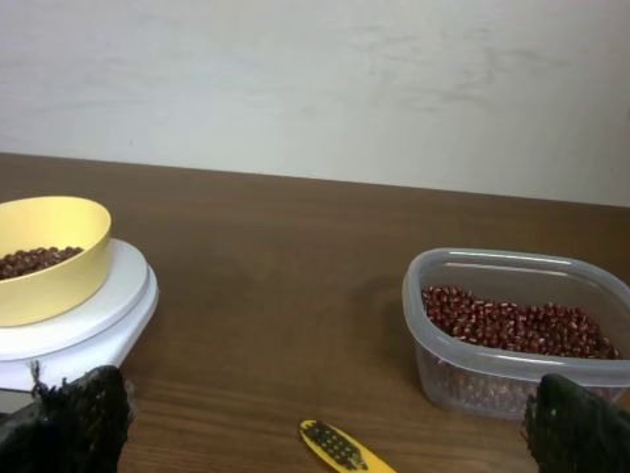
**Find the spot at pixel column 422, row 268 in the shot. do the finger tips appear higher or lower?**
The finger tips are lower in the shot.

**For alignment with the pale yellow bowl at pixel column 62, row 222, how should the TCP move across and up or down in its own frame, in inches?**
The alignment correction needed for the pale yellow bowl at pixel column 62, row 222 in the gripper's frame is 9.0 inches to the left and 2.6 inches down.

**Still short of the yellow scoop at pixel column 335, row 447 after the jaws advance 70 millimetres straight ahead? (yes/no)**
Yes.

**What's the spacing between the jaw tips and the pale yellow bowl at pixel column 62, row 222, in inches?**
The pale yellow bowl at pixel column 62, row 222 is 13.7 inches away.

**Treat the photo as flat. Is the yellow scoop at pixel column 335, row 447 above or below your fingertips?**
The yellow scoop at pixel column 335, row 447 appears below the fingertips in the photo.

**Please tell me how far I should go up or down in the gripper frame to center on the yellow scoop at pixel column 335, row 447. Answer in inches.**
The TCP, moving up or down in the gripper's frame to center on the yellow scoop at pixel column 335, row 447, needs to go 5.9 inches down.

